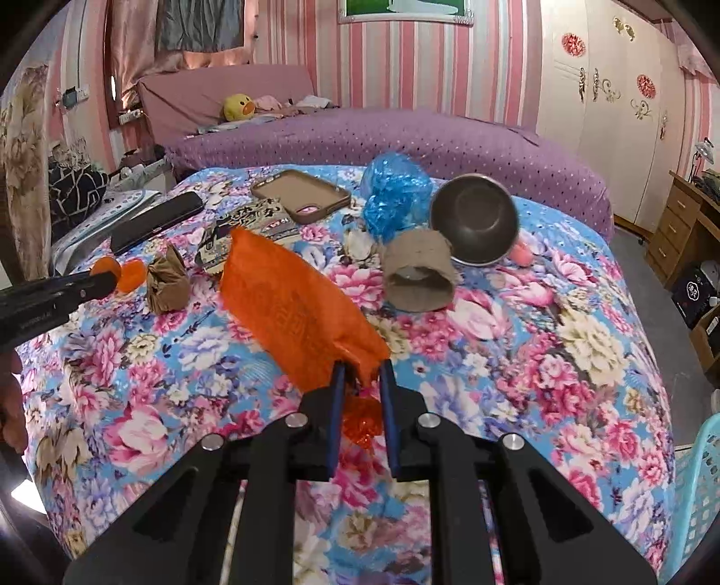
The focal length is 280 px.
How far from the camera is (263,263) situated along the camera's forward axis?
0.152 meters

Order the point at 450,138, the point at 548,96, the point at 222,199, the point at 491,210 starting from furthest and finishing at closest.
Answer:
the point at 548,96 > the point at 450,138 > the point at 222,199 > the point at 491,210

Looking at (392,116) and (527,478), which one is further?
(392,116)

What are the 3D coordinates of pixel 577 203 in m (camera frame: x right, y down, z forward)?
(0.710, -0.303, 0.668)

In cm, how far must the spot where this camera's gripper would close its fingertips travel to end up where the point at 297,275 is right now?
5.8

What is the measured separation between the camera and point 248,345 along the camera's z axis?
0.164m

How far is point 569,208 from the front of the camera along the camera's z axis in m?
0.689

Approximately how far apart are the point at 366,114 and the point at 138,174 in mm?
1319

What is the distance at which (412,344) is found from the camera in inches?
6.48

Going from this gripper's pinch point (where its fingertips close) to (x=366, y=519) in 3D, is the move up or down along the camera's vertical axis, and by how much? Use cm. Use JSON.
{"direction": "down", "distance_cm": 6.0}

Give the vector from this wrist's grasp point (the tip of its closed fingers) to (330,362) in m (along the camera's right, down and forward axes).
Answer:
(-0.014, -0.008, -0.012)

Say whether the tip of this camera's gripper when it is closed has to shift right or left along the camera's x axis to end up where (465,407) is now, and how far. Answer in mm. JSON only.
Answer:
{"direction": "right", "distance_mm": 55}

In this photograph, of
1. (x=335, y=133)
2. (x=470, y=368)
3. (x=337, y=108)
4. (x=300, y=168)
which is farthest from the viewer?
(x=337, y=108)

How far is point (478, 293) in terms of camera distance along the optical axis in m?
0.197

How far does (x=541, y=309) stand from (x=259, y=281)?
7.71 inches

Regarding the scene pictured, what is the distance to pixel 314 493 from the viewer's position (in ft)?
0.329

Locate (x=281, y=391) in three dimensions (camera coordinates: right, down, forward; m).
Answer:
(-0.043, 0.052, 0.140)

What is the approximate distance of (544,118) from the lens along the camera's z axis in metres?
1.415

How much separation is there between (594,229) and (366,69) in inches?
102.47

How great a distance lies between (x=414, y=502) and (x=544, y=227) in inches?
11.88

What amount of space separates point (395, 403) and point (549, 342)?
137mm

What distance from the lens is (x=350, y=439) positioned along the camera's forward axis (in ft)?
0.365

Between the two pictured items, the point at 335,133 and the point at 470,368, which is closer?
the point at 470,368

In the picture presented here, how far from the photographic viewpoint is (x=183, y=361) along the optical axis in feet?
0.499

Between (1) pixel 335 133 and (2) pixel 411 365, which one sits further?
(1) pixel 335 133

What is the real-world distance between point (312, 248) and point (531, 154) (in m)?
0.927

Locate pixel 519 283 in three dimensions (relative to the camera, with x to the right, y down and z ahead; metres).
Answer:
(0.130, -0.010, 0.201)
